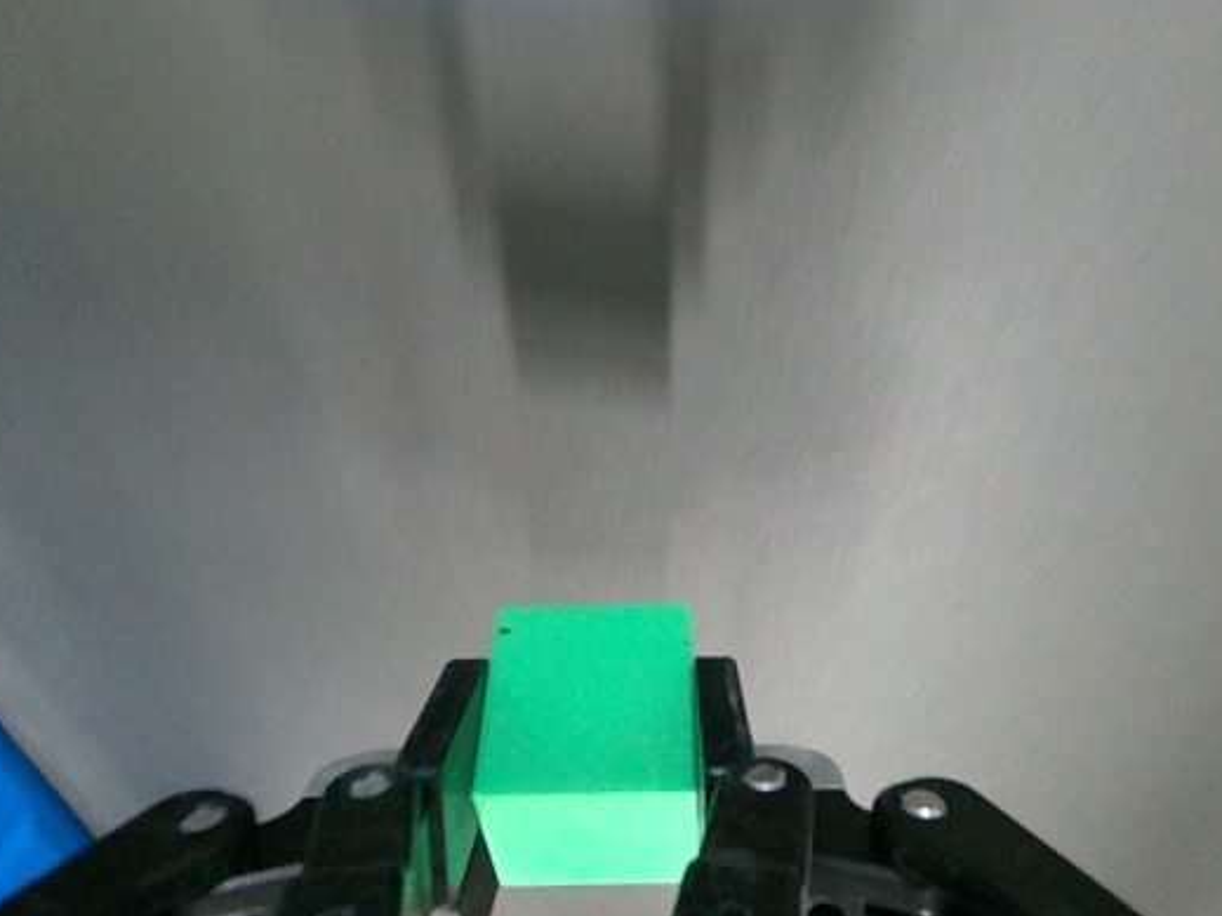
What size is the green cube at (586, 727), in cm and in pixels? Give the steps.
Real span: about 4.4 cm
Opposite edges: (583, 605), (590, 885)
Apparent span = sqrt((590 - 583)^2 + (885 - 605)^2) = 280 px
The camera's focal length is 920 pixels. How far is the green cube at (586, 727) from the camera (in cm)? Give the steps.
Distance = focal length * real span / apparent span = 920 * 4.4 / 280 = 14.5 cm
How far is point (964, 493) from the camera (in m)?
0.215
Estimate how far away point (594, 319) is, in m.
0.202
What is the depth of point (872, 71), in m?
0.162
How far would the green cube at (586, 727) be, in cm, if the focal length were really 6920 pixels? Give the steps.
Distance = focal length * real span / apparent span = 6920 * 4.4 / 280 = 108.7 cm
